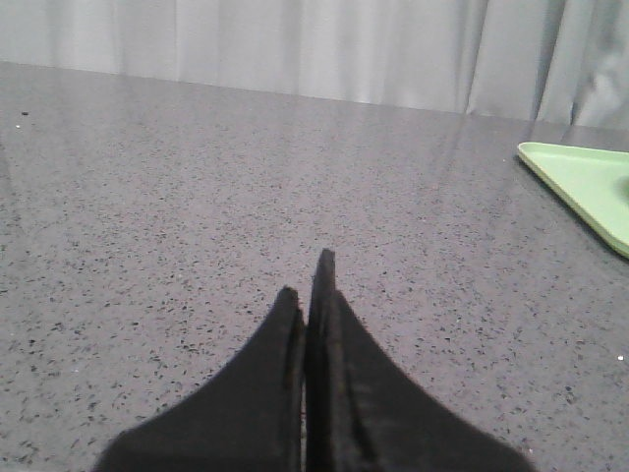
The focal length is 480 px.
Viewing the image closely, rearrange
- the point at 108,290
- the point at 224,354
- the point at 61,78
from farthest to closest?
the point at 61,78 → the point at 108,290 → the point at 224,354

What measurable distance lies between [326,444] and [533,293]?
25.3 cm

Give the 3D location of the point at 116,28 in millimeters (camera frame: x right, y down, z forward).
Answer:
(-288, -269, 704)

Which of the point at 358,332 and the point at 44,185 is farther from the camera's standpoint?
the point at 44,185

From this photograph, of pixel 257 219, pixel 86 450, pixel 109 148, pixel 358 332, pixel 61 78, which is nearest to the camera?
pixel 358 332

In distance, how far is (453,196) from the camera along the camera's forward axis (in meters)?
0.423

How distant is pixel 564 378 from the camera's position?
0.228 m

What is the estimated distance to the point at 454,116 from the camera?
726mm

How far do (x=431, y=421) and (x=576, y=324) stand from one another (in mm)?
240

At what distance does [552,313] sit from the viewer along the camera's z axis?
0.275 m

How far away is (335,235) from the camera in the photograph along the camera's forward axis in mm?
332

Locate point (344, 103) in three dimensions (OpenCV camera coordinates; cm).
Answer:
(4.4, -16.6, 72.7)

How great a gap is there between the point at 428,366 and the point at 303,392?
0.438 feet

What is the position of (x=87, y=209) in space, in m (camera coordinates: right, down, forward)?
(-0.155, -0.003, 0.330)

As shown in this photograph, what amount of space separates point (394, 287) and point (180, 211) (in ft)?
0.525

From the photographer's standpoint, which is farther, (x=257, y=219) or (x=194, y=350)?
(x=257, y=219)

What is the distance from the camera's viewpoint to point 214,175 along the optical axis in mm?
410

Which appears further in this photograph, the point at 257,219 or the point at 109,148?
the point at 109,148

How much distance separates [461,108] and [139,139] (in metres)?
0.491

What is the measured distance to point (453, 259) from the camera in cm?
31.9

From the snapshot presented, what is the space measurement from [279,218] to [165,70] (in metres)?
0.484

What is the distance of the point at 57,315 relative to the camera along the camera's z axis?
0.758ft

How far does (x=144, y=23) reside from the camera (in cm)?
70.2
